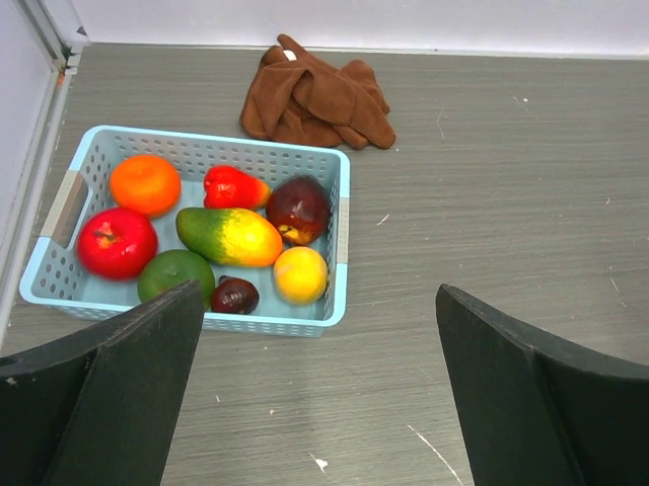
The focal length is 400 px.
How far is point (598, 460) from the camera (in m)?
0.07
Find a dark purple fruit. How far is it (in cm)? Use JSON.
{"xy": [235, 296], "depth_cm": 40.8}
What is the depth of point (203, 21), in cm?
62.5
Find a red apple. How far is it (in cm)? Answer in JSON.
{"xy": [298, 210], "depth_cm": 43.4}
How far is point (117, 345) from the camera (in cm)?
8.6
